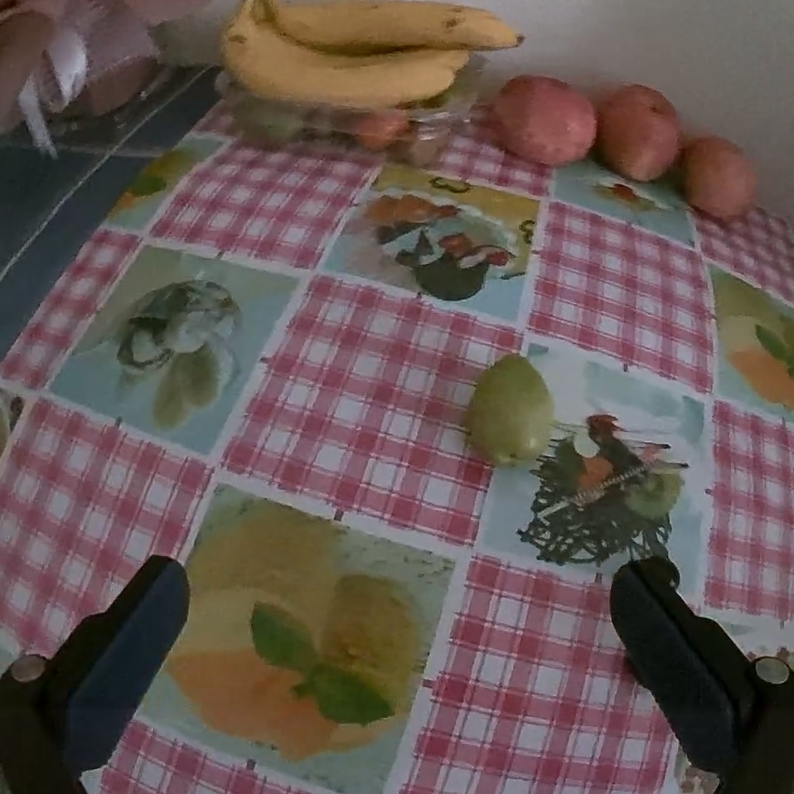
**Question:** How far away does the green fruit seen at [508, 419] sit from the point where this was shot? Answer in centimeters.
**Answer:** 21.4 cm from the camera.

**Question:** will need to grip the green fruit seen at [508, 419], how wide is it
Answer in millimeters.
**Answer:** Something like 42 mm.

